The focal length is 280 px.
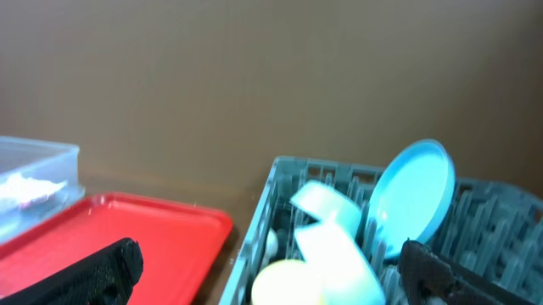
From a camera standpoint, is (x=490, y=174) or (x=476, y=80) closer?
(x=476, y=80)

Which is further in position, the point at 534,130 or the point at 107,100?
the point at 107,100

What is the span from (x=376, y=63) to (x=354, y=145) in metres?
0.17

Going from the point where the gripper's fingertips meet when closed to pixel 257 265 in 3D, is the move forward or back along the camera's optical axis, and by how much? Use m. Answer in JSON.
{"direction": "forward", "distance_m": 0.251}

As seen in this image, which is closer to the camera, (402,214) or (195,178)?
(402,214)

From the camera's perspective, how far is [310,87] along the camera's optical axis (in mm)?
571

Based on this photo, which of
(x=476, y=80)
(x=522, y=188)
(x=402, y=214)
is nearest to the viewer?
(x=402, y=214)

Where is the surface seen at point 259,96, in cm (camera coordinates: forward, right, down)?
(59.2, -2.0, -12.0)

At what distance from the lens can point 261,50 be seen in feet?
1.84

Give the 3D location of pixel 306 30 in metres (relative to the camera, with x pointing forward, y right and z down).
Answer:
(0.538, 0.075, -0.238)

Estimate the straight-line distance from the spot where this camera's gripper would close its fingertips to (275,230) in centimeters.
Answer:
40.9

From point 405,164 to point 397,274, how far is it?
229mm

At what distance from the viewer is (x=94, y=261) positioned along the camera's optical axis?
7.2cm

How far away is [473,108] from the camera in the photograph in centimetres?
53.7

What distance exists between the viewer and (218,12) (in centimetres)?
55.2

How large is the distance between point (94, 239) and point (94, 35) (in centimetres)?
44.8

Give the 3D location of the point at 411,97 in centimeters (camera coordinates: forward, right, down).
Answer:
(54.8, 28.5, -10.8)

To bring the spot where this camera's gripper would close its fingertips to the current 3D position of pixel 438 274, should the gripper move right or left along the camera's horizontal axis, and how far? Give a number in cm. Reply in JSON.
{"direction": "right", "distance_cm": 4.6}

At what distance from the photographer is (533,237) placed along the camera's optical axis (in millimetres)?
426

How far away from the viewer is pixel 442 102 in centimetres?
54.1

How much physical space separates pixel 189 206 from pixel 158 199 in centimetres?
9.5

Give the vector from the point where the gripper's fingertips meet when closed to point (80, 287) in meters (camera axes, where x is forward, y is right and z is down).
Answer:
(-0.029, -0.045, -0.002)

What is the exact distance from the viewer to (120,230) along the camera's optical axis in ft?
1.53

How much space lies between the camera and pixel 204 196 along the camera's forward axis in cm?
61.7

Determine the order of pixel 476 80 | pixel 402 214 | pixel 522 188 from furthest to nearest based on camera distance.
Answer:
pixel 522 188 > pixel 476 80 > pixel 402 214

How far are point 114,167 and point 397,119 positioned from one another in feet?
2.25

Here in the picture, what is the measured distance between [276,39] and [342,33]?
0.424ft
